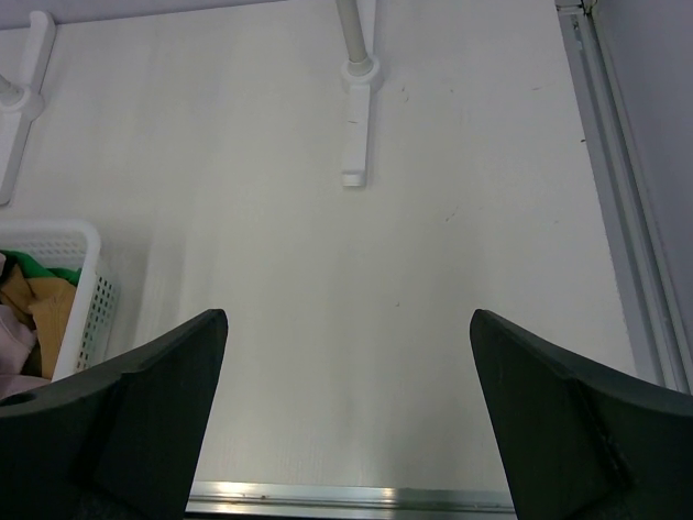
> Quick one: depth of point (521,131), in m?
Maybe 0.552 m.
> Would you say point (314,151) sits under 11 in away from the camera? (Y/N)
N
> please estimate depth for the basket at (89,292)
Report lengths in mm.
That's 427 mm.
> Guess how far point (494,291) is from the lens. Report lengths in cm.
47.9 cm or so.
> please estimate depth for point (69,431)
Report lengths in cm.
Point (69,431) sits about 6.8 cm away.
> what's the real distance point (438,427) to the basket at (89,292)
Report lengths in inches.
Roughly 14.8 in.
